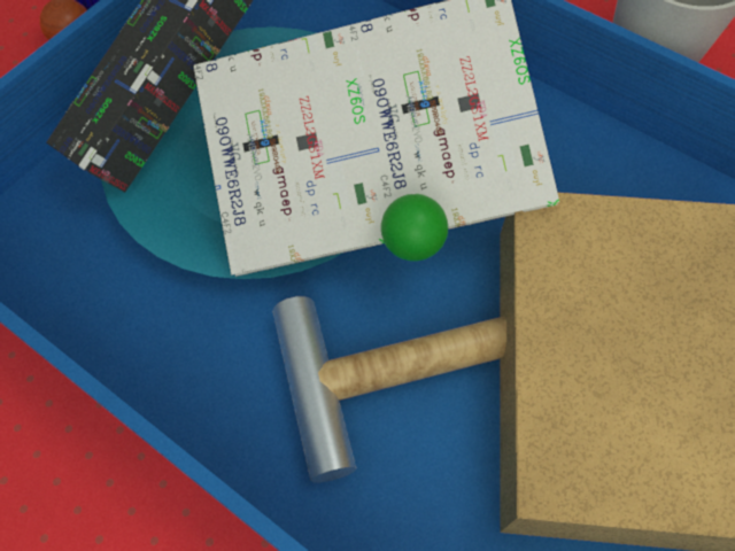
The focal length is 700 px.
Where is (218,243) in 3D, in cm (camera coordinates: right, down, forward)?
(-10.1, -2.1, 47.3)

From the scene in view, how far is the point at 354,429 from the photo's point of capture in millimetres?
424

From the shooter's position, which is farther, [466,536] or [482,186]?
[482,186]

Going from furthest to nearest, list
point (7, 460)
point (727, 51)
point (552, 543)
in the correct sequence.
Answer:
point (727, 51) → point (7, 460) → point (552, 543)

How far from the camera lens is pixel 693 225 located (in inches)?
16.74

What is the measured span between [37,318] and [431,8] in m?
0.33

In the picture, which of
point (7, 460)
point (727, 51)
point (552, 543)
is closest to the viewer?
point (552, 543)

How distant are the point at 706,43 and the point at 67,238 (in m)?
0.47

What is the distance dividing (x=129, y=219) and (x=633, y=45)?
364 mm

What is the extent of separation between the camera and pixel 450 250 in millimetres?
481

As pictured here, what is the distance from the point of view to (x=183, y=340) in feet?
1.48

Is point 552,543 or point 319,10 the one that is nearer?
point 552,543

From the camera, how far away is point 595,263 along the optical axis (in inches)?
16.28

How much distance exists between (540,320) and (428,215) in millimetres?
88

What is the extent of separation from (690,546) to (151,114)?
417 mm

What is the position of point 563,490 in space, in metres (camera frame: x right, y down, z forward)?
(0.099, 0.109, 0.353)

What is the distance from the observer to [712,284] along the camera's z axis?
0.41 m

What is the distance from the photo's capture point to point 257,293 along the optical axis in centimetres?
46.7

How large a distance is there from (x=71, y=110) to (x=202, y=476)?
0.27 meters

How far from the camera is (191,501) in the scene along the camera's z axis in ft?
1.34

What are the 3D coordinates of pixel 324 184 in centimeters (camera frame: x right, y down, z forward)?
(-2.7, -5.8, 44.0)

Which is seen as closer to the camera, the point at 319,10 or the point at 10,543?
the point at 10,543

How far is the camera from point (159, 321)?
18.04 inches
